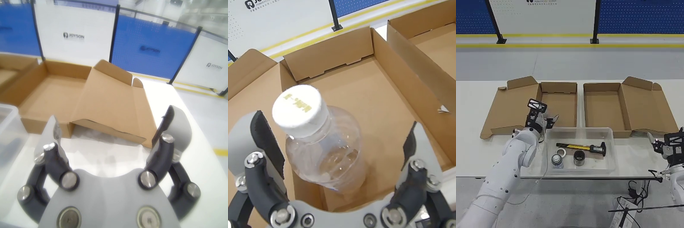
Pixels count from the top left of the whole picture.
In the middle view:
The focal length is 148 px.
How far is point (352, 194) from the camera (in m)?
0.217
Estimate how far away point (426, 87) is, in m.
0.215
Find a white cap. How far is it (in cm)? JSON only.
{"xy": [300, 110], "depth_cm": 7.9}
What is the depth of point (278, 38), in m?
2.008
